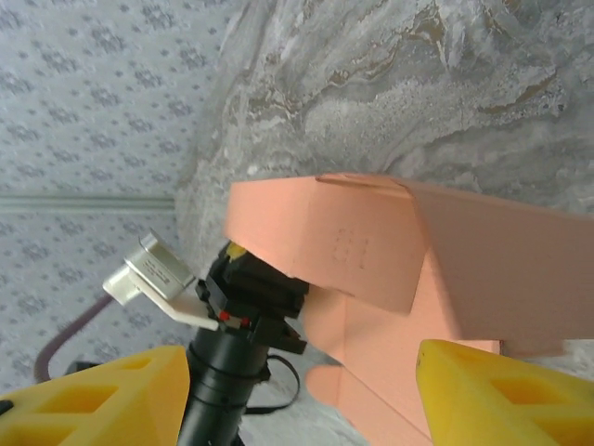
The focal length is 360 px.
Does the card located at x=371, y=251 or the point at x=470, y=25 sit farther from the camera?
the point at x=470, y=25
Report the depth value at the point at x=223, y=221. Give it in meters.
around 0.584 m
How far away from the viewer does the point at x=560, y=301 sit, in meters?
around 0.114 m
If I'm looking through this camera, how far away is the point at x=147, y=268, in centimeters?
around 22.6 cm
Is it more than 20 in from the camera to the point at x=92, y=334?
yes
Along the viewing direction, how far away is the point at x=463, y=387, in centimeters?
around 6.9 cm
